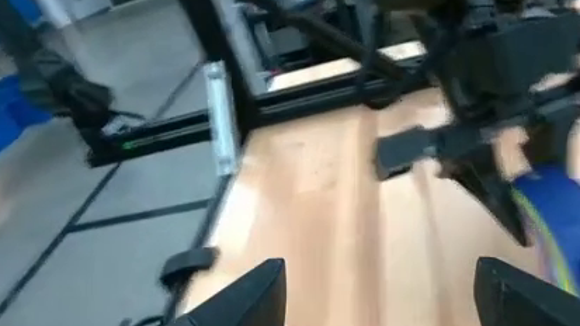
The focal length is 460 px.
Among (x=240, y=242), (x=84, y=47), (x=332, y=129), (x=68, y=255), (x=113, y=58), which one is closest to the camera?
(x=240, y=242)

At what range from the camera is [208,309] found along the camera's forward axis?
7.6 cm

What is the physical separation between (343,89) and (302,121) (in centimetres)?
7.0

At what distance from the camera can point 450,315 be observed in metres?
0.297

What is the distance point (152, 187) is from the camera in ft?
8.125

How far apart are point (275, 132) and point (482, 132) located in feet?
1.232

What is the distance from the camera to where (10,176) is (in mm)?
3434

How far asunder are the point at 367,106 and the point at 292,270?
28.2 centimetres

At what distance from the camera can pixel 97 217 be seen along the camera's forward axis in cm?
242.9

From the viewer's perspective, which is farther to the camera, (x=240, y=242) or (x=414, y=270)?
(x=240, y=242)

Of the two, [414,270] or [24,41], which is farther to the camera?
[24,41]

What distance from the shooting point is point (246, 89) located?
0.629 metres

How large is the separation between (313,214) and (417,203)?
0.103 meters

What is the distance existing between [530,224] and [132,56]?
481.4 centimetres

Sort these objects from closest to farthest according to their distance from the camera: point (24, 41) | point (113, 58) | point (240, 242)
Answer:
point (240, 242) < point (24, 41) < point (113, 58)

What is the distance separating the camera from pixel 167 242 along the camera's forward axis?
2.007 metres

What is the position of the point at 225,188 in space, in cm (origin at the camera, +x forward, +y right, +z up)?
(55.1, -7.6, -3.2)

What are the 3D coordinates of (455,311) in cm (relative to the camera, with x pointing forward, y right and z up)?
(29.8, 11.5, -10.3)

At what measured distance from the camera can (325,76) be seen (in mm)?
709

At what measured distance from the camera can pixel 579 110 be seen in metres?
0.275

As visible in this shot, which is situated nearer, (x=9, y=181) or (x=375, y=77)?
(x=375, y=77)

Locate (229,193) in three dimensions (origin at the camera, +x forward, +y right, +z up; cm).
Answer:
(53.7, -6.9, -3.6)

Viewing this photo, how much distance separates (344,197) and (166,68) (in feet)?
12.648
